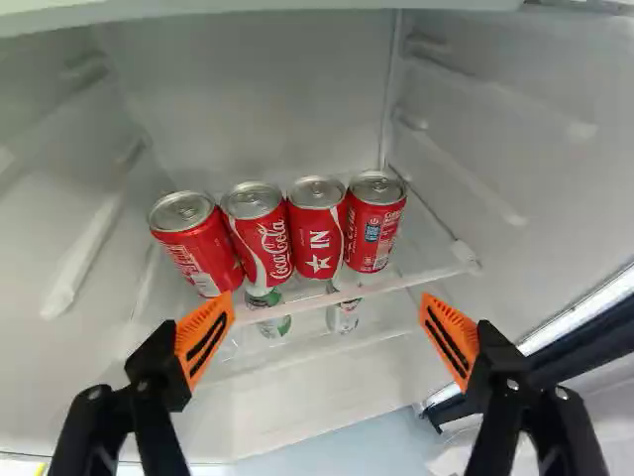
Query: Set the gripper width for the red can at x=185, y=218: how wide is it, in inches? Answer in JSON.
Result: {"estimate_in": 2.1}
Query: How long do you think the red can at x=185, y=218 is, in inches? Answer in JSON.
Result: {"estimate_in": 4.2}
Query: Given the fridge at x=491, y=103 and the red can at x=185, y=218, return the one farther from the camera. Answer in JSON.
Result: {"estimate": "fridge"}
